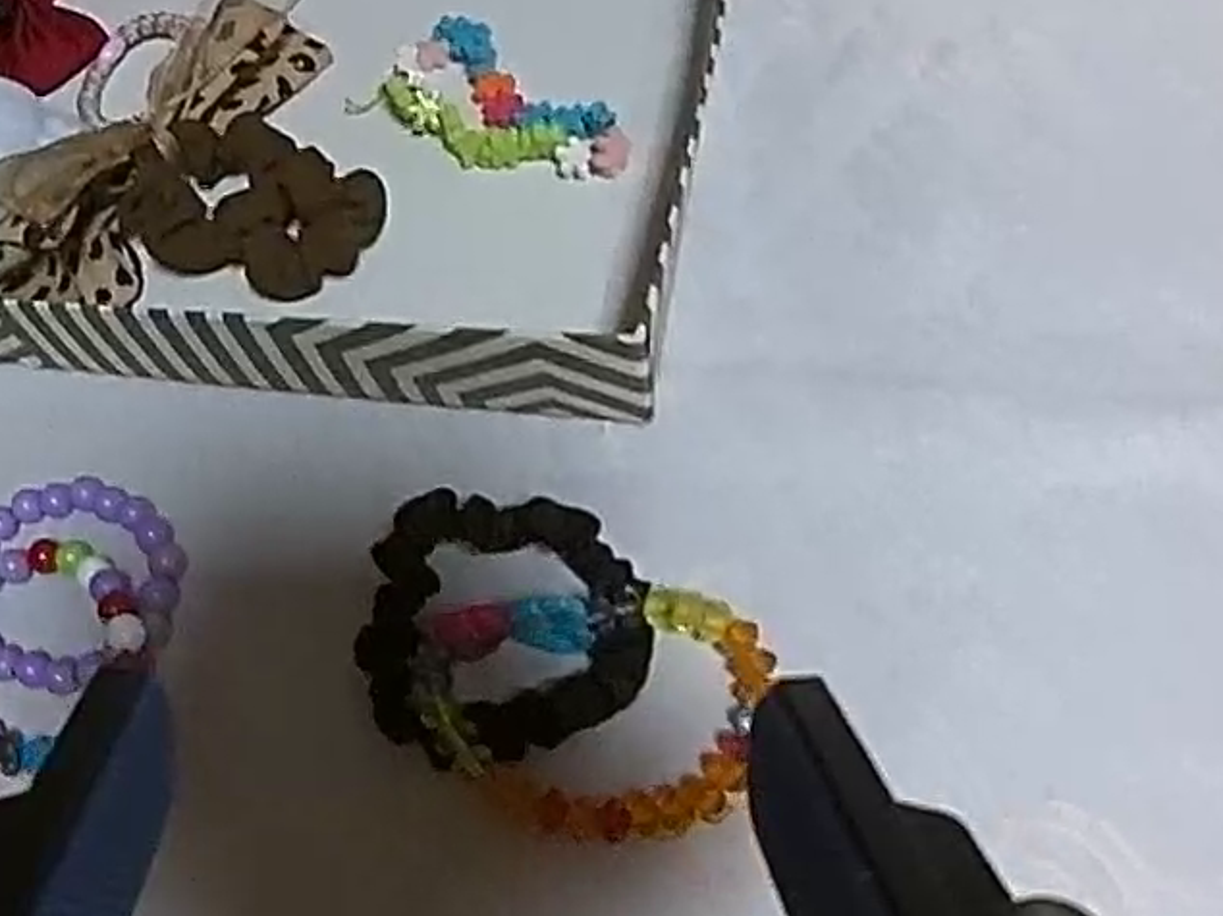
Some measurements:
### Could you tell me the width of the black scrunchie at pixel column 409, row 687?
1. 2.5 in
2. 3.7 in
1

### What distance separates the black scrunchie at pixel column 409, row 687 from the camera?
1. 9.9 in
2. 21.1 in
1

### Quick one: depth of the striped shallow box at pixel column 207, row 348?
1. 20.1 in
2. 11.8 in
2

